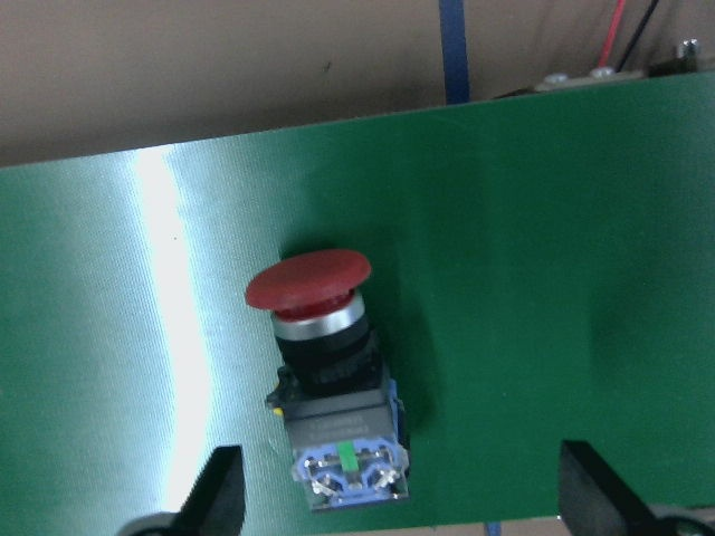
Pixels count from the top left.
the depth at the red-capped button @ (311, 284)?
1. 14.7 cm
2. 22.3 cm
1. 14.7 cm

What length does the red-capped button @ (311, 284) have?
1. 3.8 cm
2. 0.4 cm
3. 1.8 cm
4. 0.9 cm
1. 3.8 cm

